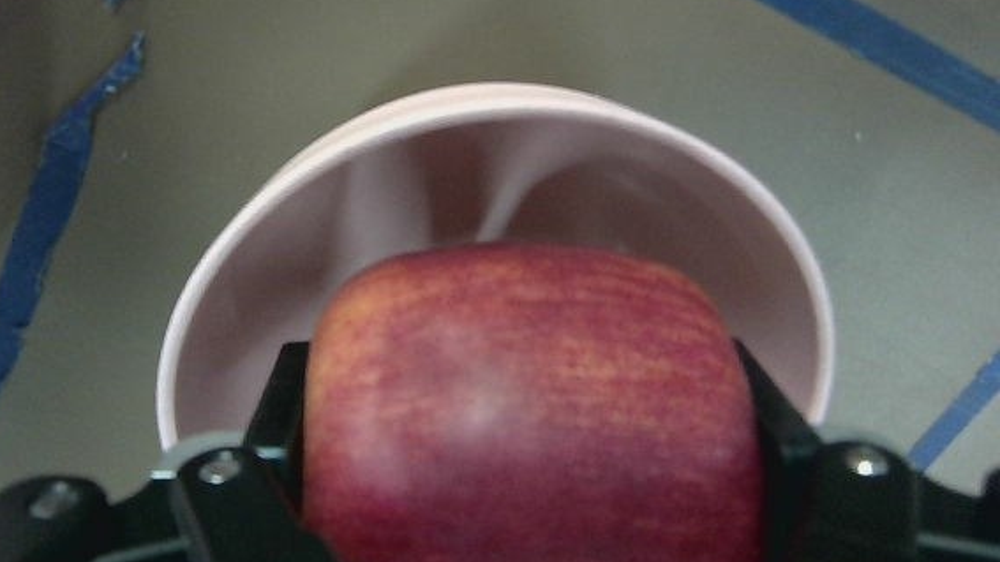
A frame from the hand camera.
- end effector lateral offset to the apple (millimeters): right: 1
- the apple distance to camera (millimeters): 117
